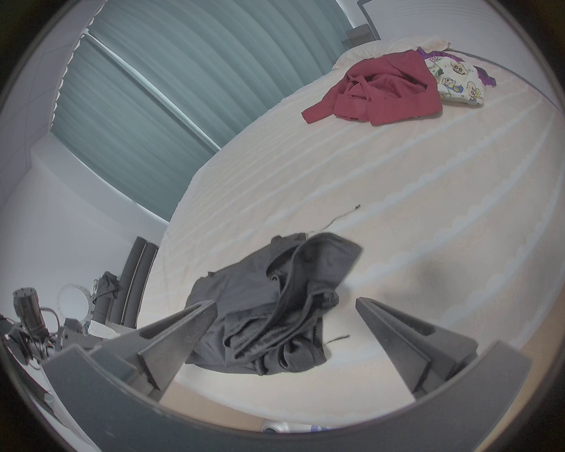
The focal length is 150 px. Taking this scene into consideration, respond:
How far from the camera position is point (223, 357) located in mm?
153

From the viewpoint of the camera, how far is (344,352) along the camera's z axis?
119 millimetres

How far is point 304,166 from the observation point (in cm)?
31.7

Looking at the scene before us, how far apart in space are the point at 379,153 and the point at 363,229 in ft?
0.480

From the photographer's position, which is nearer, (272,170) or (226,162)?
(272,170)

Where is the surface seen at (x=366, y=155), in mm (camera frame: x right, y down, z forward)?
(147, -123, 230)

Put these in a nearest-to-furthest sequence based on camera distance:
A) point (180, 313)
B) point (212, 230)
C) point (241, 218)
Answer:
point (180, 313)
point (241, 218)
point (212, 230)

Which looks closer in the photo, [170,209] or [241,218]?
[241,218]

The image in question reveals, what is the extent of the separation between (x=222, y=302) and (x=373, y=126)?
43.4cm

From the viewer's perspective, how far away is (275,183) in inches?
13.64

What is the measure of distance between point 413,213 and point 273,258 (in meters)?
0.179

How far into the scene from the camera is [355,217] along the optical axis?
19.2 cm

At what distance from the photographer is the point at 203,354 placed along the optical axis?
177 mm

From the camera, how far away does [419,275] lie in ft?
0.378

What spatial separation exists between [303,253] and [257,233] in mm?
144

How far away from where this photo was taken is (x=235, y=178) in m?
0.525

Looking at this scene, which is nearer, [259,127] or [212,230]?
[212,230]

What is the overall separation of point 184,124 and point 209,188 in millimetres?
1162

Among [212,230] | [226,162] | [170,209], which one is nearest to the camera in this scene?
[212,230]

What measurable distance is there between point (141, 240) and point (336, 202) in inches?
101.14

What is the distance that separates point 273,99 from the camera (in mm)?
1156

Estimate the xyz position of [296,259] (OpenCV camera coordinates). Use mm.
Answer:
(15, 34, 157)

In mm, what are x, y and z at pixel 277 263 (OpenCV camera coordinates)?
(-5, 45, 182)
